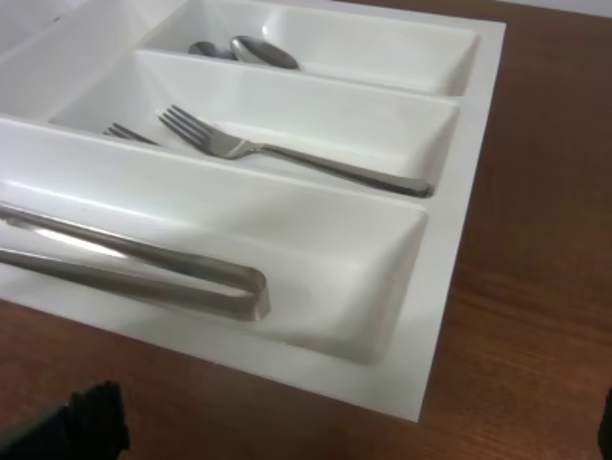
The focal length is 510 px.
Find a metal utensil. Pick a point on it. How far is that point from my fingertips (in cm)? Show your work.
Where the fingertips would meet: at (354, 410), depth ≈ 9.5 cm
Metal utensil: at (255, 50), depth ≈ 41.0 cm
Forward = object depth - fingertip depth = 41.0 - 9.5 = 31.5 cm
Right of the fingertips ≈ -8.2 cm
Down from the fingertips ≈ -17.7 cm
Distance = √(forward² + right² + down²) = √(31.5² + (-8.2)² + (-17.7)²) = 37.1 cm
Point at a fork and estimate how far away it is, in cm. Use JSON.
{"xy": [207, 139], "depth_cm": 35.1}
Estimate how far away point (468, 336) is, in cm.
25.5
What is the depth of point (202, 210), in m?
0.29
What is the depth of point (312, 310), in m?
0.26
